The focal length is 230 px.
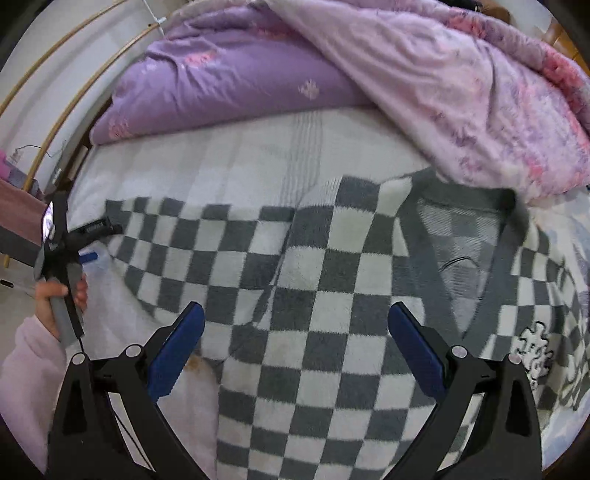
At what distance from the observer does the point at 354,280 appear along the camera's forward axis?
0.263 metres

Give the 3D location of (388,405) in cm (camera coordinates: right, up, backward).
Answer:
(11.5, -19.9, -20.7)

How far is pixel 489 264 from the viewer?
24.8cm

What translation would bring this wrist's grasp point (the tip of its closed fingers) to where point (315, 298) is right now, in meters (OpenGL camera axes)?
(0.025, -0.030, -0.133)

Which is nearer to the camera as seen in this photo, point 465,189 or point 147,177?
point 465,189

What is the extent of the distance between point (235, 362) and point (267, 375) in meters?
0.043

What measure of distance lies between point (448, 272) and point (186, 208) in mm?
408

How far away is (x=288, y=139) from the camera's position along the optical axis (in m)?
0.367

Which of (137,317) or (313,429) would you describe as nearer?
(313,429)

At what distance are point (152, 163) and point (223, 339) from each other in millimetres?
389

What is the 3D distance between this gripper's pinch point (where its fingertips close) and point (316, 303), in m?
0.139

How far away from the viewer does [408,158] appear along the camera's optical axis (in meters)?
0.321

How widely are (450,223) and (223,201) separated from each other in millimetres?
349

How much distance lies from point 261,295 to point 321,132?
0.923ft

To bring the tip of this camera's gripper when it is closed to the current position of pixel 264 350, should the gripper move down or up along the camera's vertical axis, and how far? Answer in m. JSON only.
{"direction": "down", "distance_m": 0.094}

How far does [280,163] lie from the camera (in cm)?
35.3

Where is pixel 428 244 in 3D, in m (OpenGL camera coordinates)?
(0.183, -0.004, -0.272)

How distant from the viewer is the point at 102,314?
0.312 meters

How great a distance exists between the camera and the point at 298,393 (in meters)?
0.231

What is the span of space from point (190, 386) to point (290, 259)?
236mm

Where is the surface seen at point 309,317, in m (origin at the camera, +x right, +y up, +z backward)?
(0.019, -0.089, -0.257)

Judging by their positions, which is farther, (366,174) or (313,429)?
(366,174)

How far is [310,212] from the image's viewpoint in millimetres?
289

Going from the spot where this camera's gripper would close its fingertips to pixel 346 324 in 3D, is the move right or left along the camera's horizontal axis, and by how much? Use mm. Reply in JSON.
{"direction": "right", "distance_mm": 60}

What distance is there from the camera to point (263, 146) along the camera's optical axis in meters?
0.371
